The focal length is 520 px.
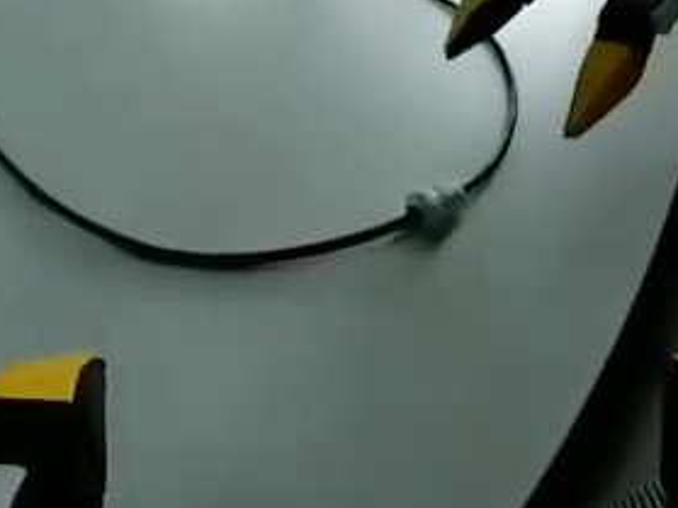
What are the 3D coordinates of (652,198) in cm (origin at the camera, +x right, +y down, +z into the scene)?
(21.1, -2.9, 30.2)

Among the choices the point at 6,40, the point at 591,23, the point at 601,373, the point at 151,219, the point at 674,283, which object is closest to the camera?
the point at 601,373

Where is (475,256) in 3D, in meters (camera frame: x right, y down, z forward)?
(0.070, 0.003, 0.261)

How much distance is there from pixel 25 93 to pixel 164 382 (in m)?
0.226

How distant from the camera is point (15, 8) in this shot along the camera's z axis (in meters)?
0.349

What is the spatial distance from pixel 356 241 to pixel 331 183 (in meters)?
0.042

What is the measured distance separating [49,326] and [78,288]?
25 mm

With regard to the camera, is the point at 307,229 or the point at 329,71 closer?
the point at 307,229

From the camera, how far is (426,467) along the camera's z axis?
0.196 metres

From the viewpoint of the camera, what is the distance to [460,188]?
0.265m

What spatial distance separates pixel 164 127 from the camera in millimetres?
289

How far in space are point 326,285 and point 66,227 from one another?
136 millimetres

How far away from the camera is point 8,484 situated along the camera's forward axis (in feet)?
0.539

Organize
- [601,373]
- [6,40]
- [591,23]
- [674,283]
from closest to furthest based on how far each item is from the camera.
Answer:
1. [601,373]
2. [674,283]
3. [6,40]
4. [591,23]

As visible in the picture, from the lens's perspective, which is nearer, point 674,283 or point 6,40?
point 674,283

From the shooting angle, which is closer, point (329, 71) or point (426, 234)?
point (426, 234)

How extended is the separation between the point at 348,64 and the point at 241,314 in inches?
8.17

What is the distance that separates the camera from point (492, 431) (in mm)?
207

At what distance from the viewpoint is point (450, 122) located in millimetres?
322

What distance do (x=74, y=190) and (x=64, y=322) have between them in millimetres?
79

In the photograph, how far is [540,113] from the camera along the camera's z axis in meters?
0.342

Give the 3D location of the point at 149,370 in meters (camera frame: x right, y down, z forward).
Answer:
(-0.080, 0.053, 0.207)

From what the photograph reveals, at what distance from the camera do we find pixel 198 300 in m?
0.230
